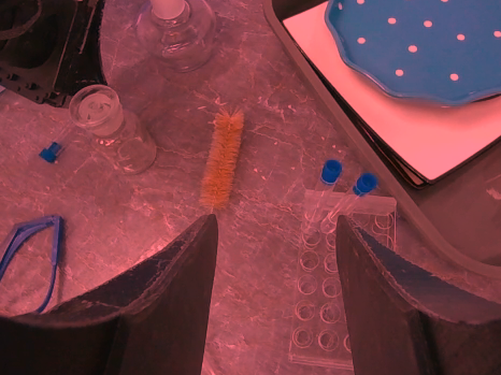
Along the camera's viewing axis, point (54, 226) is 381 mm out.
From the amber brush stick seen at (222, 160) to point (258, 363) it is 171 mm.
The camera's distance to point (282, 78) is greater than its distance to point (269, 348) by 86 mm.
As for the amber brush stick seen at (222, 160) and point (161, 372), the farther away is the amber brush stick seen at (222, 160).
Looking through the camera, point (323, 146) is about 394 mm away.
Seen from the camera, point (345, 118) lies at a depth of 332 mm.
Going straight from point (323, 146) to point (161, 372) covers 332 mm.
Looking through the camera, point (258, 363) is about 334 mm away.
